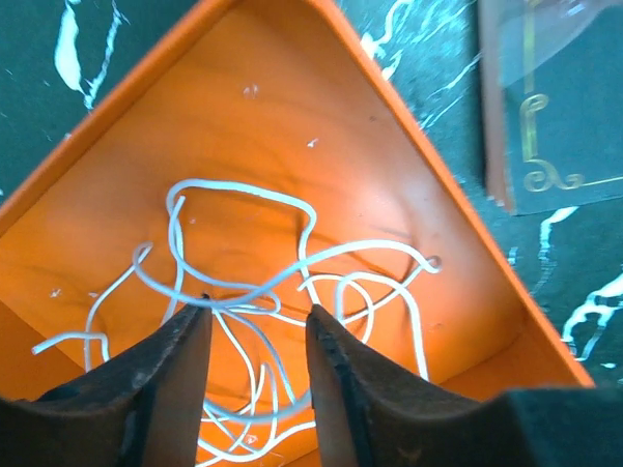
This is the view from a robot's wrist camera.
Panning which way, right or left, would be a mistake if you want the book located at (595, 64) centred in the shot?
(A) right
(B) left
B
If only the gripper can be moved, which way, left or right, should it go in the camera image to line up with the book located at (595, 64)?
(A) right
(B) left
A
